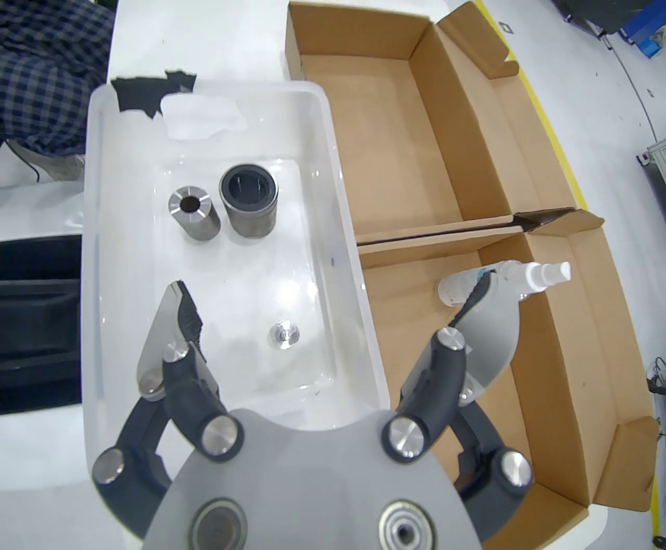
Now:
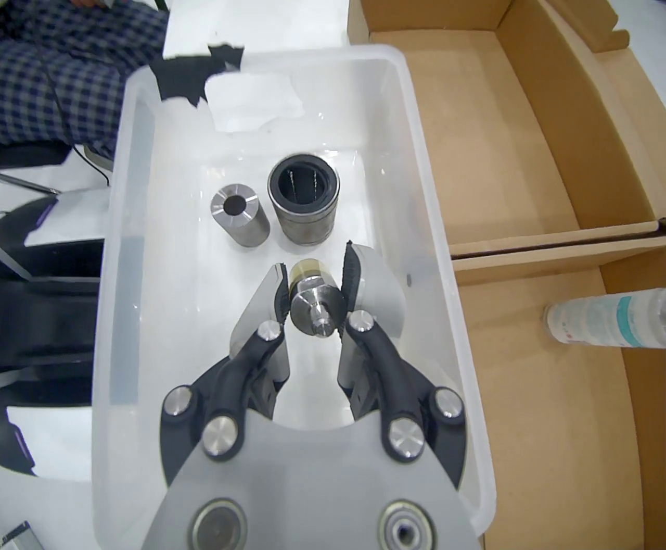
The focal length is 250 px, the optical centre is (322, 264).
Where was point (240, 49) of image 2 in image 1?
[193, 76]
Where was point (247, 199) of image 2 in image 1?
[201, 199]
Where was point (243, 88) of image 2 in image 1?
[195, 105]
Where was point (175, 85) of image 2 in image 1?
[133, 100]
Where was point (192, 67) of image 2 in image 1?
[150, 86]
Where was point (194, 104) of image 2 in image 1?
[151, 116]
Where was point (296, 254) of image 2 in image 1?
[244, 245]
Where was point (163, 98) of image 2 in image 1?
[121, 109]
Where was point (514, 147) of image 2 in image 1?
[417, 160]
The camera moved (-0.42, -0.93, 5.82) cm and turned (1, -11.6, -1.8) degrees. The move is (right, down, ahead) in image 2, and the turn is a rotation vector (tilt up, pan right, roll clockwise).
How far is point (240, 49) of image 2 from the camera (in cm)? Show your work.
In image 1: (193, 76)
Lens distortion: too large to triangulate
Depth by eye ~ 16.2 cm
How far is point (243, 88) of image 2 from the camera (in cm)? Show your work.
In image 1: (195, 105)
Lens distortion: small
Without the rotation = (195, 105) rotated by (-1, 11.6, 1.8) degrees = (259, 120)
Shift in y = 120 - 88 = 32 px
Pixels from centre = 120 - 264 = -144 px
Depth = (focal length * move down - pixels from centre * move ahead) / shift = (250 * (-0.93) - (-144) * 5.82) / 32 = (-232.5 - (-838.08)) / 32 = 605.58 / 32 = 18.9 cm
